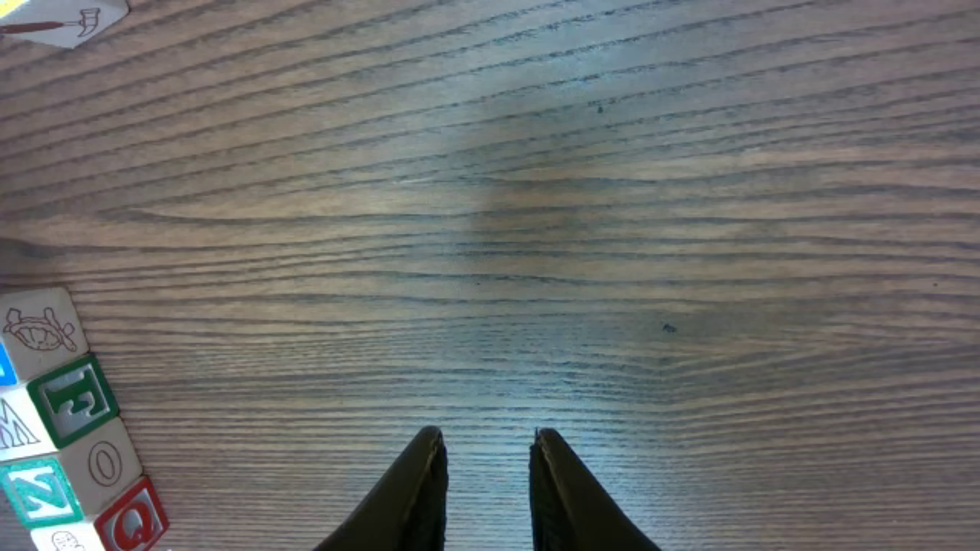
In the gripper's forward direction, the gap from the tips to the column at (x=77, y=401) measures 8.7 centimetres.
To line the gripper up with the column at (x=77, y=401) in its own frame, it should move 16.7 centimetres left and 6.0 centimetres down.
